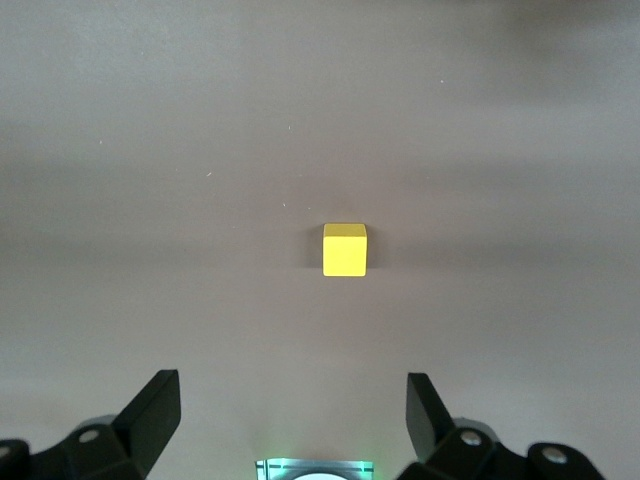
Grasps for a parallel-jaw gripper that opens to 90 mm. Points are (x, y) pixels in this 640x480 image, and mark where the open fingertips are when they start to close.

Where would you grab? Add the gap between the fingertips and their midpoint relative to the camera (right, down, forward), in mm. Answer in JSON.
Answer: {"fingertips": [[316, 246], [373, 247]], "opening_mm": 68, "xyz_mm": [27, 6, 467]}

